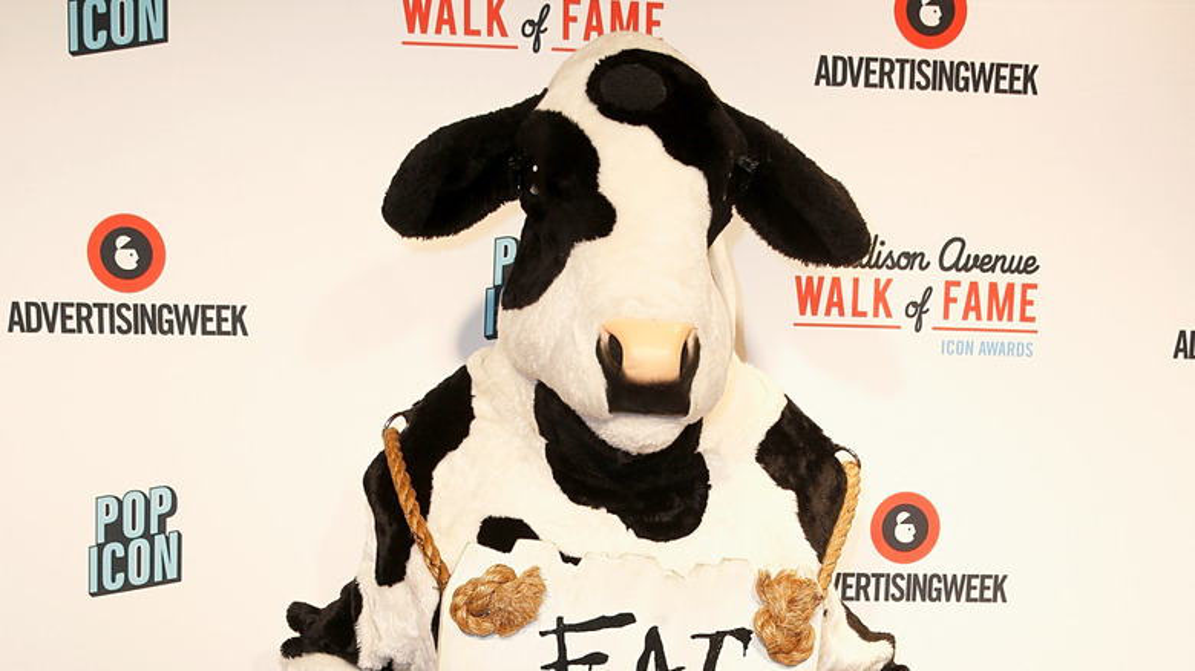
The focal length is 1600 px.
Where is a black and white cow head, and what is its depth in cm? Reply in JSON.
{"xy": [622, 227], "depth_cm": 205.2}
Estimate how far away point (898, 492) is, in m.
3.00
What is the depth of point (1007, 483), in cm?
301.7
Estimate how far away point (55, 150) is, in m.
2.81
